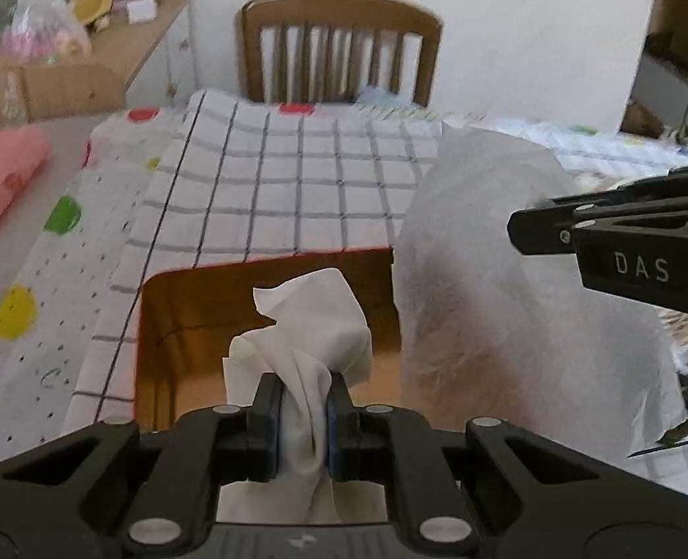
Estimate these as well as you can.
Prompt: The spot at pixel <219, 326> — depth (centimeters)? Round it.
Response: about 31 centimeters

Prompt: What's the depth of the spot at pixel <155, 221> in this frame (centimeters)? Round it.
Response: about 39 centimeters

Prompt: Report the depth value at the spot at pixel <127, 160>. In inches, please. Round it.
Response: about 18 inches

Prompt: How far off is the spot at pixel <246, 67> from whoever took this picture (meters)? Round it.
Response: about 1.07 meters

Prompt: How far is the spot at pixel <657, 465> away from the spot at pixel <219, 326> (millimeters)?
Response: about 303 millimeters

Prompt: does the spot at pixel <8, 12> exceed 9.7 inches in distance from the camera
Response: yep

